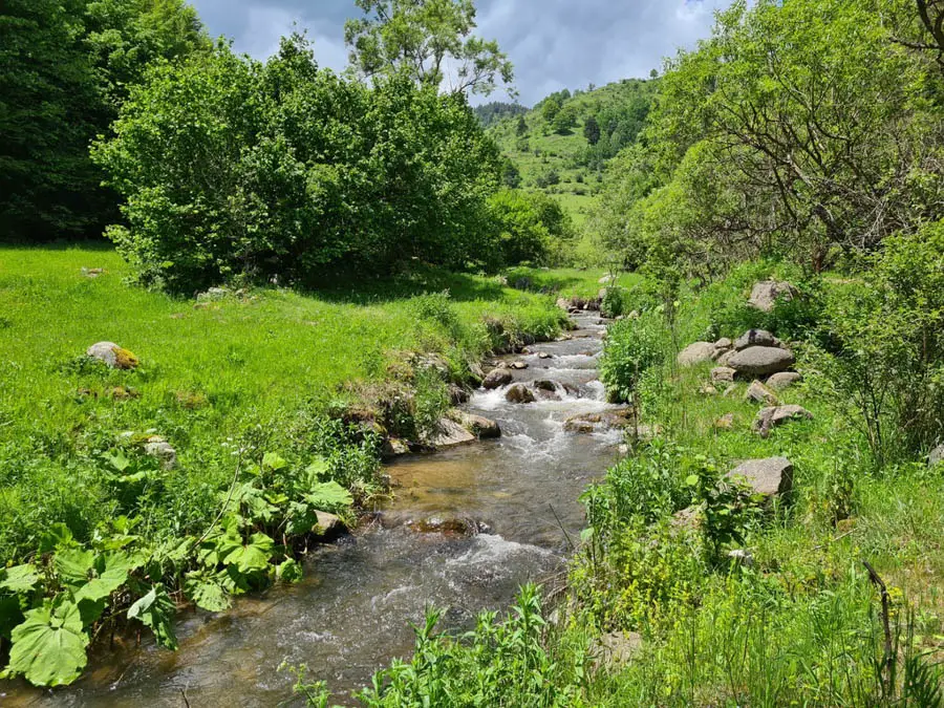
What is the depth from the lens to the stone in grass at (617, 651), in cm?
415.2
